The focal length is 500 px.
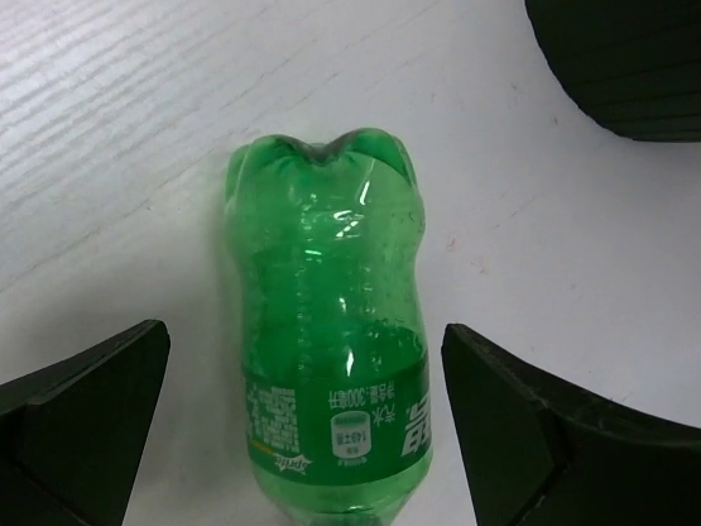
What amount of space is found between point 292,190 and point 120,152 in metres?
0.06

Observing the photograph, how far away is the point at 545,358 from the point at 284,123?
16.8cm

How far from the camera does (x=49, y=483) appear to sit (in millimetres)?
83

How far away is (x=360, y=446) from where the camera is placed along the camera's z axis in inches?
5.56

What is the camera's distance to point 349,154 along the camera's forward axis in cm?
14.6

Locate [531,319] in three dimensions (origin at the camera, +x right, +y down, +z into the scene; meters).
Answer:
(0.085, 0.027, 0.238)

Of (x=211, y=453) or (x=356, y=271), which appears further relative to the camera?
(x=211, y=453)

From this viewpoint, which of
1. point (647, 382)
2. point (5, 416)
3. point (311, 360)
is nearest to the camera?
point (5, 416)

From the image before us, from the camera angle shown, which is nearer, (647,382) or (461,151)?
(461,151)

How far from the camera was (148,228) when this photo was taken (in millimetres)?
158

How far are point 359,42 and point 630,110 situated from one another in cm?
12.2

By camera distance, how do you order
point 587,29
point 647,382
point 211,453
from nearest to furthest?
point 211,453, point 587,29, point 647,382

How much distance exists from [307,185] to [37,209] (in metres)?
0.08

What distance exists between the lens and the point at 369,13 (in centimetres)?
18.3

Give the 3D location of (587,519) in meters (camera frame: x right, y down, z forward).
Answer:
(0.033, 0.036, 0.069)

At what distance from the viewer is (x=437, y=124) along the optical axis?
20.2 cm

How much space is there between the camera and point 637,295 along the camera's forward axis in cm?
27.0

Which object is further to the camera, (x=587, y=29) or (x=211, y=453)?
(x=587, y=29)

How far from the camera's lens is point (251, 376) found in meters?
0.15

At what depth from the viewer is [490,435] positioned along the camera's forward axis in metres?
0.11

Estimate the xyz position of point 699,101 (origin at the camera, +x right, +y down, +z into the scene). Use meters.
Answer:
(0.130, -0.060, 0.193)

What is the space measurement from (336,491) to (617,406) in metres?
0.09

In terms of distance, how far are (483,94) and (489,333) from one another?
0.10 meters
